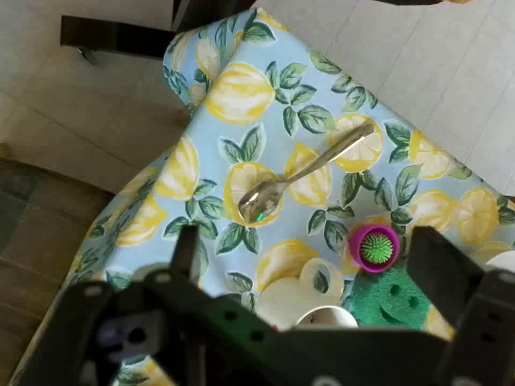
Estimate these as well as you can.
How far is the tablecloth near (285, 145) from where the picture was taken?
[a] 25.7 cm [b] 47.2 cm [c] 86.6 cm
b
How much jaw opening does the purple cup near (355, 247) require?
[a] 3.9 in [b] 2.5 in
b
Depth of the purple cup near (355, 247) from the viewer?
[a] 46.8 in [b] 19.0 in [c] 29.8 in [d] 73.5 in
b
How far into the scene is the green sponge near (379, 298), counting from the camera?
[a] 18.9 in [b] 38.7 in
a
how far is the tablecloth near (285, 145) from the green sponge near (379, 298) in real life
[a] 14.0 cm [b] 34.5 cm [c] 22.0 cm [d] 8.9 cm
c
